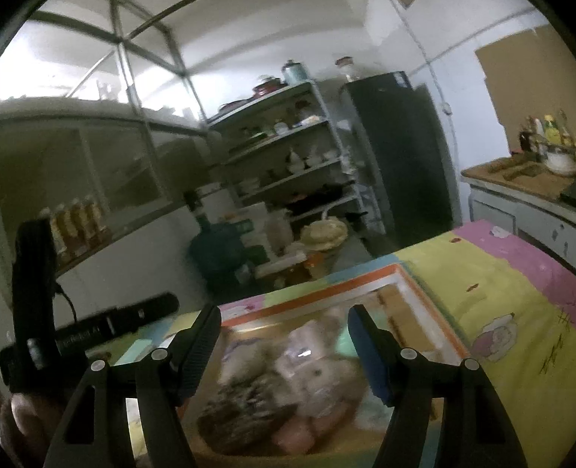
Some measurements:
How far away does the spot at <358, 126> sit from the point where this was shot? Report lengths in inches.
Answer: Maybe 65.0 inches.
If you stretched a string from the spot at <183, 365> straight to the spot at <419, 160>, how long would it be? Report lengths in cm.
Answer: Estimated: 198.1 centimeters.
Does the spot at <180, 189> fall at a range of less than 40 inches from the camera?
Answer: no
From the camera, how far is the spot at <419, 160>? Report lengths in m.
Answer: I'd estimate 1.580 meters.
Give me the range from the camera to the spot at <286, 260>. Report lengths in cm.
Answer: Somewhere near 101.5 centimeters.
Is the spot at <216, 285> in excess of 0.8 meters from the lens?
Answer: yes
